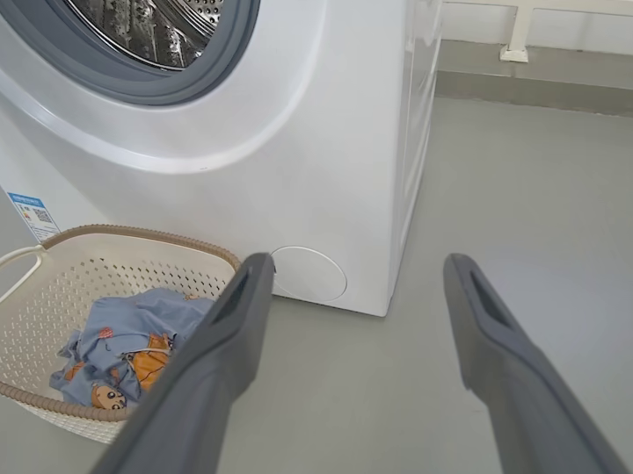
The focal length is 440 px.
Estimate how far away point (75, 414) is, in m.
0.353
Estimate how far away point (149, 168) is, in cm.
49.3
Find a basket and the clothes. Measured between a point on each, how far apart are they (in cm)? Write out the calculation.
Basket: pixel (45, 293), depth ≈ 51.3 cm
Clothes: pixel (128, 355), depth ≈ 42.6 cm
Difference in the image plane ≈ 14.7 cm
Depth difference = 51.3 − 42.6 = 8.7 cm
Distance = √(difference in the image plane² + depth difference²) = √(14.7² + 8.7²) = 17.1 cm
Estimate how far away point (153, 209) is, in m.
0.530
